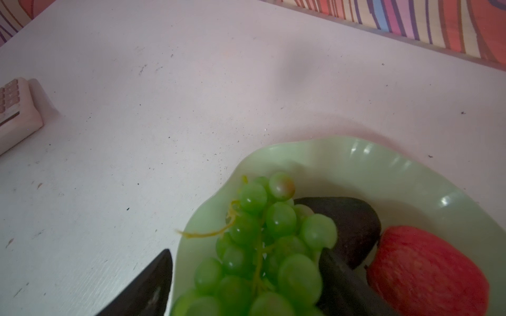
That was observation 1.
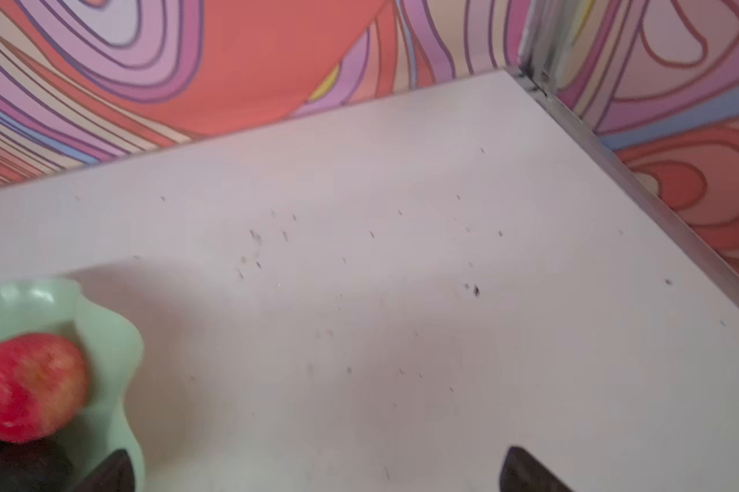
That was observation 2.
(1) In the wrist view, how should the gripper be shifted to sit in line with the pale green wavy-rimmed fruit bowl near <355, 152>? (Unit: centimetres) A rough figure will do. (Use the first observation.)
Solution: 9 cm to the right, then 3 cm up.
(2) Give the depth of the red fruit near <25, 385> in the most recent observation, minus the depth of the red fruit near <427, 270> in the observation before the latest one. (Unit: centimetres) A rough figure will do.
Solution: 11 cm.
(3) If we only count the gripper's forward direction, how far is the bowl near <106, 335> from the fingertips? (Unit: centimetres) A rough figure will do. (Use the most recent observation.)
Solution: 12 cm.
